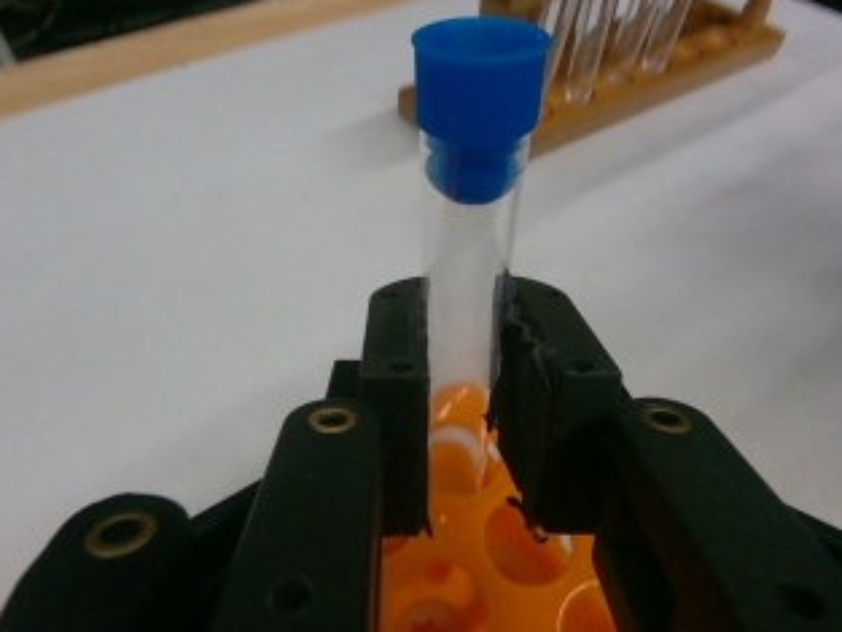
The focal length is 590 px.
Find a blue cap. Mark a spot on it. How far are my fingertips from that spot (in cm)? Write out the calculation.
Where the fingertips would meet: at (458, 349), depth ≈ 11.4 cm
Blue cap: at (482, 55), depth ≈ 6.0 cm
Forward = object depth − fingertip depth = 6.0 − 11.4 = -5.4 cm
Right of the fingertips ≈ -0.2 cm
Down from the fingertips ≈ -3.4 cm
Straight-line distance = √(forward² + right² + down²) = √((-5.4)² + (-0.2)² + (-3.4)²) = 6.4 cm
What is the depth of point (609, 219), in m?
0.257
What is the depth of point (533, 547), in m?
0.112
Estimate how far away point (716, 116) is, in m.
0.315
